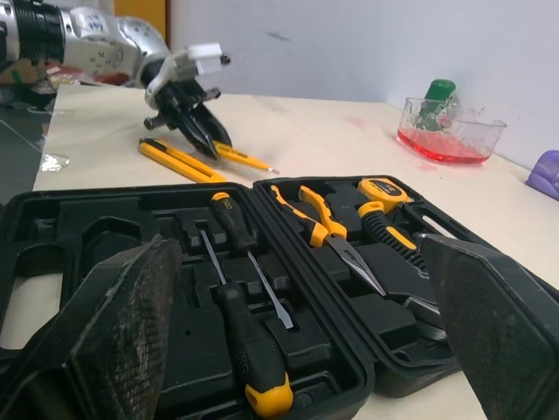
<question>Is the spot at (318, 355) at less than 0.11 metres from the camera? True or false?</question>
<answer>false</answer>
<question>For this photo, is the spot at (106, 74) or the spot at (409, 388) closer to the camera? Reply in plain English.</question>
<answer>The closer one is the spot at (409, 388).</answer>
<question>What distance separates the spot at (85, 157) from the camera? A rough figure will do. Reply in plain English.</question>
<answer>0.37 metres, roughly.</answer>
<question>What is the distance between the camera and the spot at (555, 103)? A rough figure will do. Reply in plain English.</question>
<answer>About 0.61 metres.</answer>
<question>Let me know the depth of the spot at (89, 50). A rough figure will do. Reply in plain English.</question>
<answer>It's about 0.37 metres away.</answer>
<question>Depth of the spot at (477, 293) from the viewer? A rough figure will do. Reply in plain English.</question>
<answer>Estimated at 0.07 metres.</answer>
